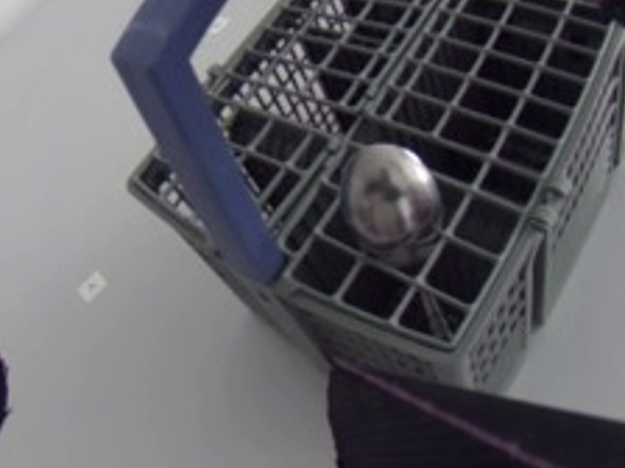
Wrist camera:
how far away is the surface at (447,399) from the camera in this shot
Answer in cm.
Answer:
around 7.5 cm
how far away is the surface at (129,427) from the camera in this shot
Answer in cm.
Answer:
around 32.0 cm
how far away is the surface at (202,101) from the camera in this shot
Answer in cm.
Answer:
around 14.5 cm
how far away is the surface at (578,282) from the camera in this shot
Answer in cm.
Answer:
around 28.9 cm
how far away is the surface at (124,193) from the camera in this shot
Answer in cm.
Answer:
around 41.4 cm
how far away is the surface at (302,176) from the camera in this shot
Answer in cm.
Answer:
around 21.5 cm
